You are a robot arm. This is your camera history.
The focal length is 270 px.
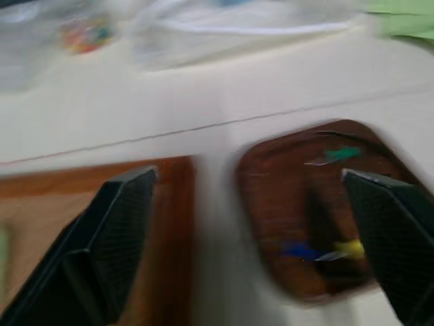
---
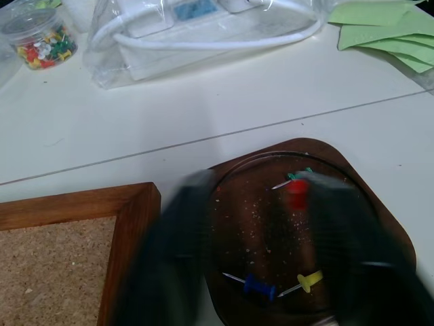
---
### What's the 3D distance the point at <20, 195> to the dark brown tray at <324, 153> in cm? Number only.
20.9

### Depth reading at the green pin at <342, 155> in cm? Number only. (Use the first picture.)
15.6

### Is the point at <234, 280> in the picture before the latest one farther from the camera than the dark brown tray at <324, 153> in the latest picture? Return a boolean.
False

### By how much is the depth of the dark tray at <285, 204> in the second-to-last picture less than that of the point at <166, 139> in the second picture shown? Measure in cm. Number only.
6.3

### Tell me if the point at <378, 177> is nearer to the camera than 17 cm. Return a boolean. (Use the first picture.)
True

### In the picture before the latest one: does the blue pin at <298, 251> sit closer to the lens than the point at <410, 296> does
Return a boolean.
False

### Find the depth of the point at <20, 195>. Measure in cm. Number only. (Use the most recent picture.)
18.6

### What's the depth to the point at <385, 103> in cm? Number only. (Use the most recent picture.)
20.0

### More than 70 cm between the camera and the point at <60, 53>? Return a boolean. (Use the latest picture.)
False

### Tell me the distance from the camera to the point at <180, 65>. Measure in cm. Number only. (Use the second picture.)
24.7

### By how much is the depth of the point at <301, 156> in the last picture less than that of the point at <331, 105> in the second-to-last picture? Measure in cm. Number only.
3.2

